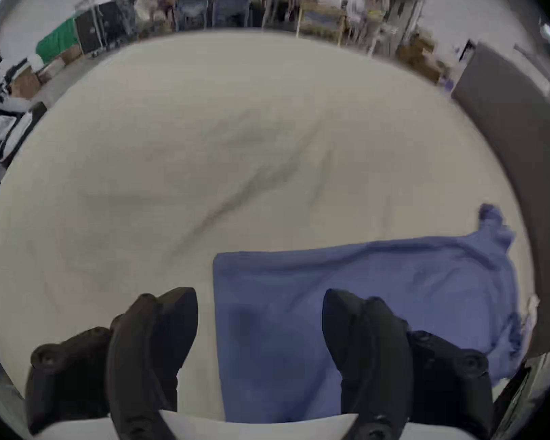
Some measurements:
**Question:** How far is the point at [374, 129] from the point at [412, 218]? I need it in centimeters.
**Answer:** Best guess: 18.5 centimeters.

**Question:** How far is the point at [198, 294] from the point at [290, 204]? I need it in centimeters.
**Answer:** Best guess: 13.3 centimeters.

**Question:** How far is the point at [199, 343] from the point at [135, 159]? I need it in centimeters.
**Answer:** Best guess: 24.7 centimeters.

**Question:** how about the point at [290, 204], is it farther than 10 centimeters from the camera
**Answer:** Yes.

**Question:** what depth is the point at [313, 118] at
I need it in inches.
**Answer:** It's about 11.5 inches away.

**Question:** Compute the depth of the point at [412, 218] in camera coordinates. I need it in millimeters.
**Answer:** 228 millimeters from the camera.

